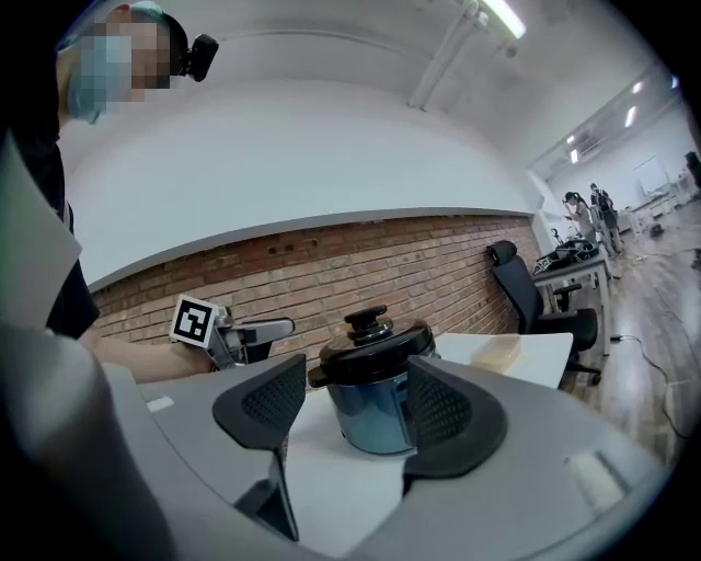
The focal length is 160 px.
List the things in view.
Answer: Gripper jaws, a blue pot with a black lid, a white table, a masked person, a square black-and-white marker, a brick wall, an office chair, and people and desks in the background.
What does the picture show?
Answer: A gripper's two dark jaws are in front of a blue pot with a black lid on a white table, with a masked person at the left and a brick wall behind.
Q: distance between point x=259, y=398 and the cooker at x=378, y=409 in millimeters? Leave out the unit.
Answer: 231
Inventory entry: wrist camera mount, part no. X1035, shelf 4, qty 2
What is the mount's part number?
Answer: The part number is X1035.
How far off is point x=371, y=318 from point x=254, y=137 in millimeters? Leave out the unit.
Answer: 1050
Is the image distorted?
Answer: Yes, strong fisheye distortion.
